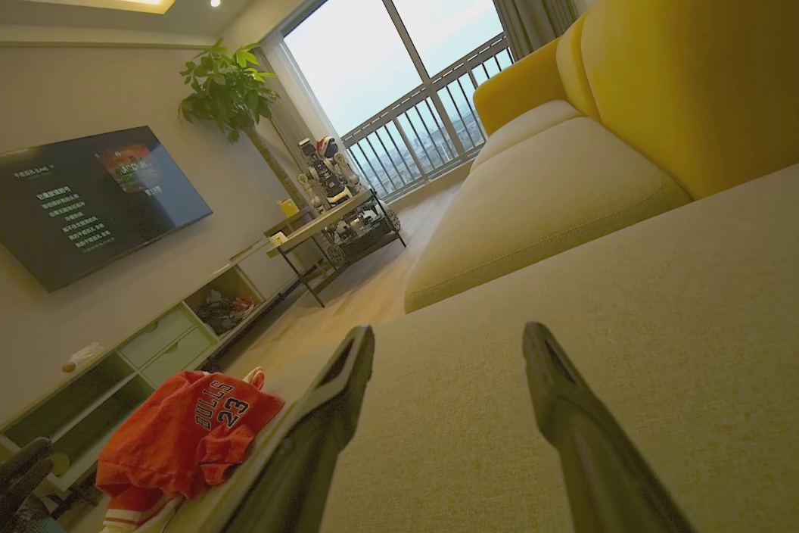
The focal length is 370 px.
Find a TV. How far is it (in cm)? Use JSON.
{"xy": [79, 201], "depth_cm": 211.1}
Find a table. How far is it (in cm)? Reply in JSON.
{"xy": [306, 232], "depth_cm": 231.7}
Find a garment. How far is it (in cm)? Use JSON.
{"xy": [177, 439], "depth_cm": 41.6}
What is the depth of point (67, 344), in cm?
190.4
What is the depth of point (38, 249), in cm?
186.8
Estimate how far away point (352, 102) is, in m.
4.022
